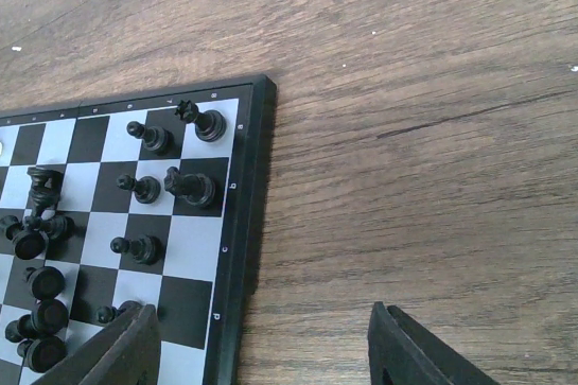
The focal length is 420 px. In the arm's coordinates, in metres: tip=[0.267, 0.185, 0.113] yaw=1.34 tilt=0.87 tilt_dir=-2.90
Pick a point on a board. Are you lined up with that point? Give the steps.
Board: pixel (203, 278)
Going straight down, the gripper lands at: (370, 324)
Offset right in the picture ≈ -0.076 m
Offset up in the picture ≈ 0.021 m
Picture right, in the arm's axes = (cos(yaw), sin(yaw)) = (cos(1.34), sin(1.34)) = (0.229, 0.973)
Picture up, in the arm's axes = (-sin(yaw), cos(yaw)) = (-0.973, 0.229)
Move = offset right × picture right + offset up × picture up = -0.076 × (0.229, 0.973) + 0.021 × (-0.973, 0.229) = (-0.038, -0.069) m
New position = tip + move = (0.267, 0.185) + (-0.038, -0.069) = (0.229, 0.116) m
Length of the move = √((-0.038)² + (-0.069)²) = 0.079 m
Lined up (within 0.02 m)? 0.079 ≥ 0.02, so no
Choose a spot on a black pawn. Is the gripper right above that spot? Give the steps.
Black pawn: pixel (210, 123)
Going straight down, the gripper lands at: (370, 324)
Offset right in the picture ≈ -0.067 m
Offset up in the picture ≈ 0.098 m
Picture right, in the arm's axes = (cos(yaw), sin(yaw)) = (cos(1.34), sin(1.34)) = (0.229, 0.973)
Picture up, in the arm's axes = (-sin(yaw), cos(yaw)) = (-0.973, 0.229)
Move = offset right × picture right + offset up × picture up = -0.067 × (0.229, 0.973) + 0.098 × (-0.973, 0.229) = (-0.111, -0.043) m
New position = tip + move = (0.267, 0.185) + (-0.111, -0.043) = (0.156, 0.142) m
Length of the move = √((-0.111)² + (-0.043)²) = 0.119 m
Lined up (within 0.02 m)? 0.119 ≥ 0.02, so no
